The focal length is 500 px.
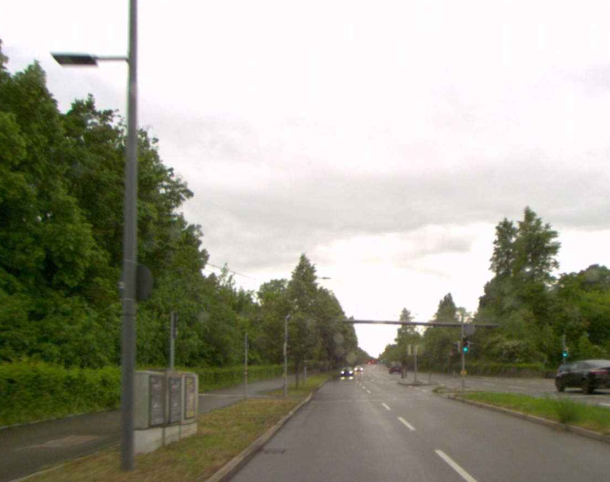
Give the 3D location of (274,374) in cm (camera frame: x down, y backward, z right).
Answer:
(1463, -5433, -321)

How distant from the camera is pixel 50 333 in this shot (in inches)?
750

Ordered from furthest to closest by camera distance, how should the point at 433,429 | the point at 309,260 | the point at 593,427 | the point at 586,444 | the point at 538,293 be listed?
1. the point at 538,293
2. the point at 309,260
3. the point at 433,429
4. the point at 593,427
5. the point at 586,444

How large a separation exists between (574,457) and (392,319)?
57654 mm

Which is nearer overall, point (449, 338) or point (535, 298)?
point (535, 298)

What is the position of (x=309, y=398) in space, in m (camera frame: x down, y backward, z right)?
(7.87, -24.27, 0.29)

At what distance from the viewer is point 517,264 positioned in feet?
196

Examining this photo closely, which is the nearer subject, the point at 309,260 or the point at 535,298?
the point at 309,260

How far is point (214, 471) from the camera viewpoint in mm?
7321

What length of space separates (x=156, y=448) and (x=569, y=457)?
288 inches

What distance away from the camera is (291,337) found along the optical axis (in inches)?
1228

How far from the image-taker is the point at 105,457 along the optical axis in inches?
341

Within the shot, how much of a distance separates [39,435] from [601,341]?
5650cm

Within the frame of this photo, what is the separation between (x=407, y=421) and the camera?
13783 millimetres

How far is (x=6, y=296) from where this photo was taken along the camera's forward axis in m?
19.3

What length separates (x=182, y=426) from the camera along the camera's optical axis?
988cm

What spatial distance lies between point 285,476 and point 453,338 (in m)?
69.5

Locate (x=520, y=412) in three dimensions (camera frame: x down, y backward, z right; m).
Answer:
(5.03, -13.77, 6.54)

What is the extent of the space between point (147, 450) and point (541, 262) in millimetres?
59267

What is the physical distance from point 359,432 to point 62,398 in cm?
852

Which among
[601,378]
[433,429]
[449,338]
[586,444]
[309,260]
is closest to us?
[586,444]

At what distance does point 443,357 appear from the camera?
233ft

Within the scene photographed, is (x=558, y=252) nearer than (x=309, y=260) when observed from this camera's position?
No
